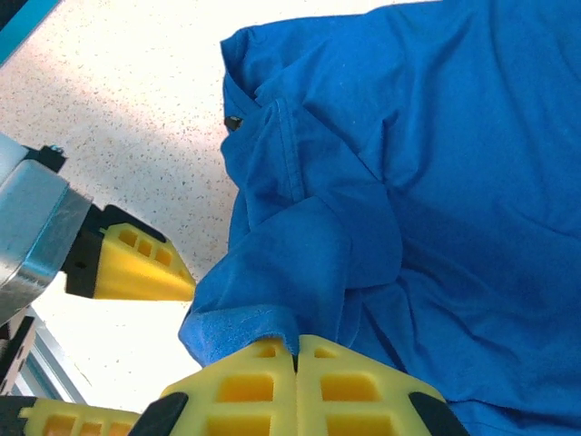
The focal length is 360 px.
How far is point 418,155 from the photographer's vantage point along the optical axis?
274 millimetres

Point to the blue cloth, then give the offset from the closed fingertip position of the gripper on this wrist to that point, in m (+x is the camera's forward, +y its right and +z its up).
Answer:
(363, 182), offset (0.184, 0.055, 0.065)

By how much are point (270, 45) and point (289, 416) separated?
341 millimetres

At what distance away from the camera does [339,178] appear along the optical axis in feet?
0.922

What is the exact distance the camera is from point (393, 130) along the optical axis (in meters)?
0.288

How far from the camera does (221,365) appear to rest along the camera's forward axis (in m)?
0.073

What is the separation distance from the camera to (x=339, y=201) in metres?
0.253

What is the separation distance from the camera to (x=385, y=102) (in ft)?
0.962

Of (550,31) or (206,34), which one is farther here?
(206,34)

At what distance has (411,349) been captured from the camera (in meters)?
0.240

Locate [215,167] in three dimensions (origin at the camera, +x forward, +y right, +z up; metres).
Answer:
(0.345, -0.074, 0.052)

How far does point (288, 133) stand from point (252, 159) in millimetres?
36

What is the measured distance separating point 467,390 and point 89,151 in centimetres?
42.6

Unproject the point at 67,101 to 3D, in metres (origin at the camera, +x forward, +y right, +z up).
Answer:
(0.437, -0.279, 0.150)

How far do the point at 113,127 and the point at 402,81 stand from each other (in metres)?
0.314

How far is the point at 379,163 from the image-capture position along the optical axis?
0.282m

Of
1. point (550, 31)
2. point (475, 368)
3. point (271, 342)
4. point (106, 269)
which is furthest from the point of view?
point (550, 31)

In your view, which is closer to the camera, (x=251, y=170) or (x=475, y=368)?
(x=475, y=368)
